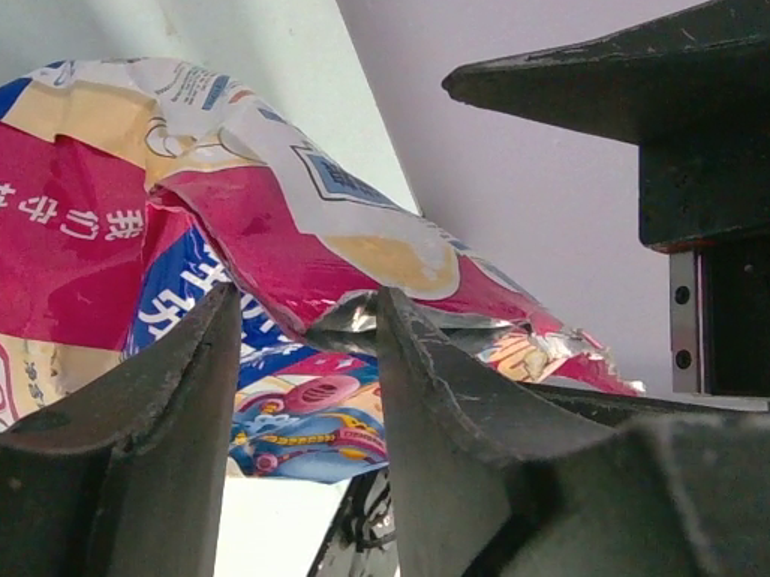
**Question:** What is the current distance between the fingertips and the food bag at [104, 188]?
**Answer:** My estimate: 159mm.

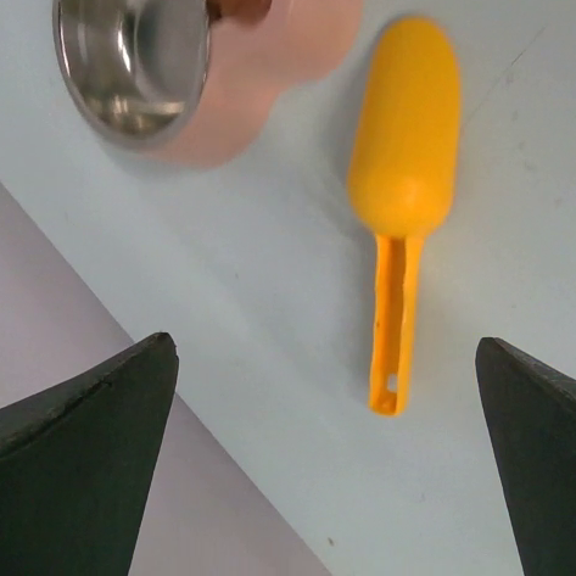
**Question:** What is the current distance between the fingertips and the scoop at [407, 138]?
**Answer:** My estimate: 159mm.

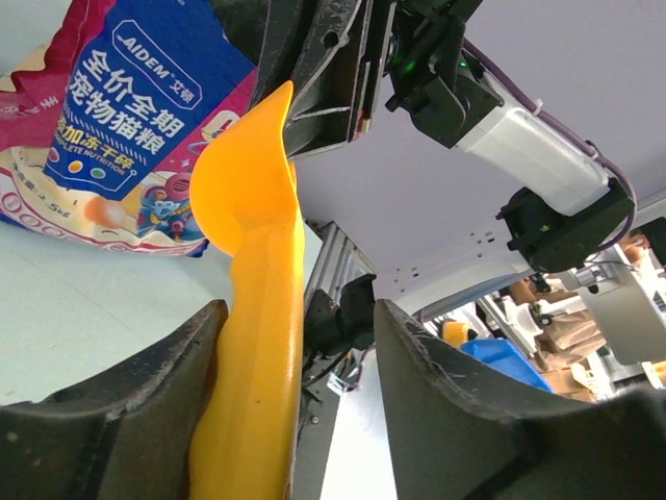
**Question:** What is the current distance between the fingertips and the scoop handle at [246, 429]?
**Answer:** My estimate: 55mm.

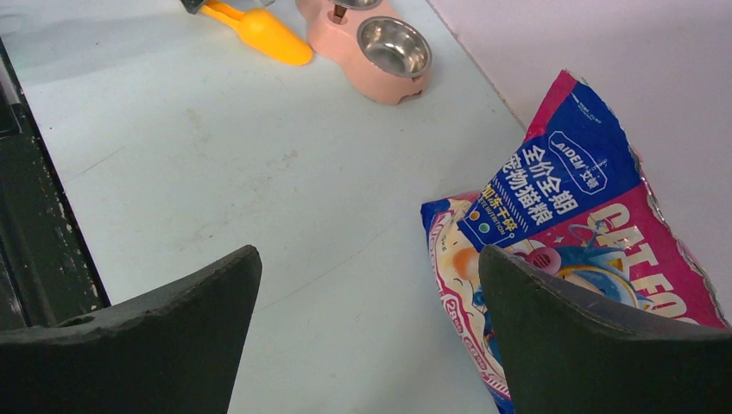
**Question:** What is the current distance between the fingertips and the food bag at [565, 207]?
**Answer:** My estimate: 273mm.

